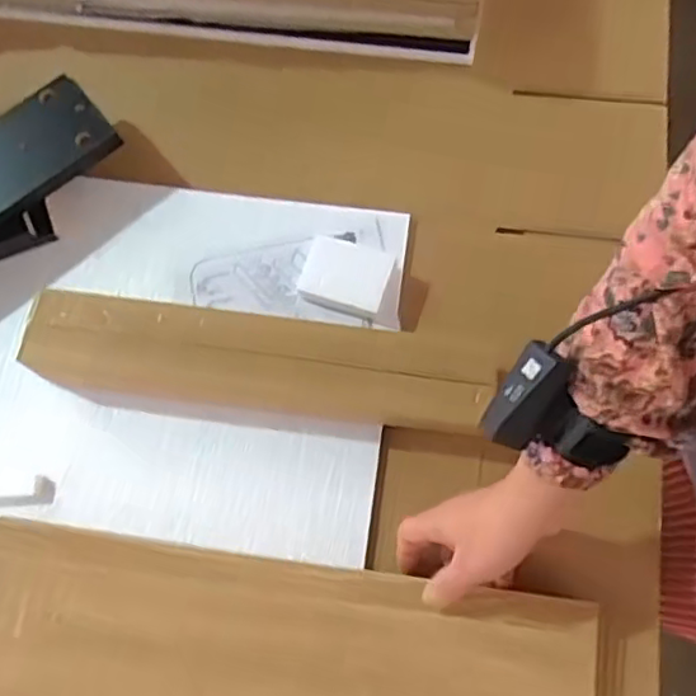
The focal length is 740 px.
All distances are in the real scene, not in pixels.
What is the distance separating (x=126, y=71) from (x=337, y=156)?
0.250 meters

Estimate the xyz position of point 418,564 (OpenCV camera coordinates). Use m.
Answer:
(0.059, 0.182, 0.626)

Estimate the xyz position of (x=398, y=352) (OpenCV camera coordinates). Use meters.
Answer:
(0.044, 0.004, 0.640)

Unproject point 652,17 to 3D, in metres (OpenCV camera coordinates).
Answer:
(0.476, -0.517, 1.134)

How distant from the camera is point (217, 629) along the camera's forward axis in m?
0.614

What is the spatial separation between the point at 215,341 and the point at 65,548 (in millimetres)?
219

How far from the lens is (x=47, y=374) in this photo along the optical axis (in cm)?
68.1

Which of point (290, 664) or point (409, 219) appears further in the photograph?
point (409, 219)

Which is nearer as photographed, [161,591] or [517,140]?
[161,591]

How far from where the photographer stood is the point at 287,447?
685 millimetres

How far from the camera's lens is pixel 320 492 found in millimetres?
669

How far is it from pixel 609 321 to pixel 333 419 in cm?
29.3

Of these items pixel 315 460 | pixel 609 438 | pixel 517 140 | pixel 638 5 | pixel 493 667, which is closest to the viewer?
pixel 609 438

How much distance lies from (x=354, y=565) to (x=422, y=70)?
501 millimetres

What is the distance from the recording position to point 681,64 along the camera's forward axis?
1649mm

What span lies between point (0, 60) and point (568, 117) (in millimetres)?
628

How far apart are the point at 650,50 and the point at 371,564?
979mm

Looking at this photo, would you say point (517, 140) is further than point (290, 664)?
Yes

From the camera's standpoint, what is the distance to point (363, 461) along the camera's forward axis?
0.666 metres

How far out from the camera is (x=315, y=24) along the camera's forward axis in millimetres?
771

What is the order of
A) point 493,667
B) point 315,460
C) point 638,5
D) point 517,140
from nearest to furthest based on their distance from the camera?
1. point 493,667
2. point 315,460
3. point 517,140
4. point 638,5

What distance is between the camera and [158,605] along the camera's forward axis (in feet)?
2.040

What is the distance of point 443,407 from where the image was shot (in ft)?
2.077
